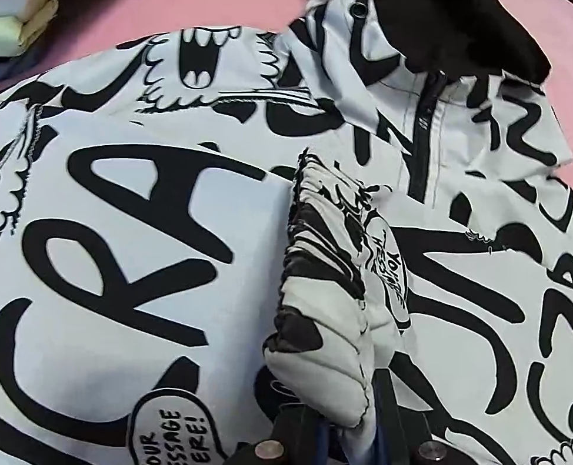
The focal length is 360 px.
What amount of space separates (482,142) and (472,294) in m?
0.125

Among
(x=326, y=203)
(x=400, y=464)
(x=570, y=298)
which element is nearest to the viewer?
(x=400, y=464)

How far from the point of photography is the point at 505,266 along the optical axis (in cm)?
20.9

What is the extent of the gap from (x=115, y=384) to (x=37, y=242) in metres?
0.084

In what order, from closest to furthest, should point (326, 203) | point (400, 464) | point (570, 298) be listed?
point (400, 464) < point (326, 203) < point (570, 298)

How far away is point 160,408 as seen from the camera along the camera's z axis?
14.1 cm

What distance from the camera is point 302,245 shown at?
0.121 m

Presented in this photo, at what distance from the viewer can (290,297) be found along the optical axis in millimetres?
101

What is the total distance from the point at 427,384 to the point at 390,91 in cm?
19.8

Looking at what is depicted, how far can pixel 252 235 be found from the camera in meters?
0.183

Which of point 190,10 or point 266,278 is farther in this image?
point 190,10

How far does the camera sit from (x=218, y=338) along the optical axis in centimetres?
15.9

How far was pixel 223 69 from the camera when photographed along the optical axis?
231 mm

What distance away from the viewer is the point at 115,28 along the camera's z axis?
10.10 inches

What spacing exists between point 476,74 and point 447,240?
0.433ft

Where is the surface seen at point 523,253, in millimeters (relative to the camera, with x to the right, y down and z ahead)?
(164, 9, 216)

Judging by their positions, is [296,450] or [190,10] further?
[190,10]

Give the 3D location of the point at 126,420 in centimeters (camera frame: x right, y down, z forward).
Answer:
(-7.5, 7.9, 13.5)

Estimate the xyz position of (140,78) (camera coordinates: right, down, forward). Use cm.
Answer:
(-10.0, -10.6, 21.7)

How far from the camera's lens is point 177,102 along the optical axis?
0.688 ft

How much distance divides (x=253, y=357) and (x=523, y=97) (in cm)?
34.5

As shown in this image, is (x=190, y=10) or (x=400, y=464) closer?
(x=400, y=464)

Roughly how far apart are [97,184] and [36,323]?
0.078 meters
